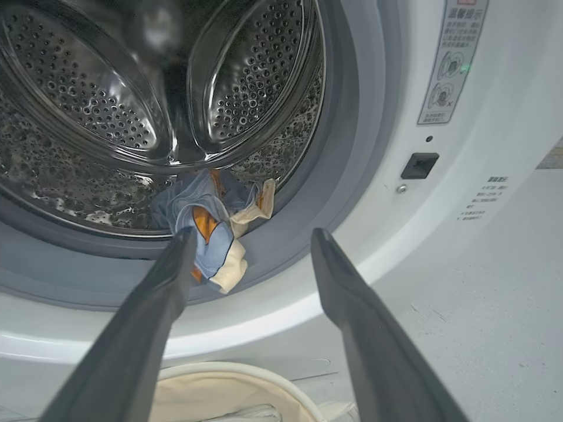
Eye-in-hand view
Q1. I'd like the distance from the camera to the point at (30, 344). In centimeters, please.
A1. The point at (30, 344) sits about 26.9 cm away.

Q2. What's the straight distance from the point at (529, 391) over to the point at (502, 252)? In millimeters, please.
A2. About 403 mm apart.

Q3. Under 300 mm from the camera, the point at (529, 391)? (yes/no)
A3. No

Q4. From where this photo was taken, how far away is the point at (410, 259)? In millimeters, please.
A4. Its depth is about 279 mm.

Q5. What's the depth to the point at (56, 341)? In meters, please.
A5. About 0.281 m from the camera.

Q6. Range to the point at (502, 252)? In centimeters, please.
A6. About 87.7 cm.

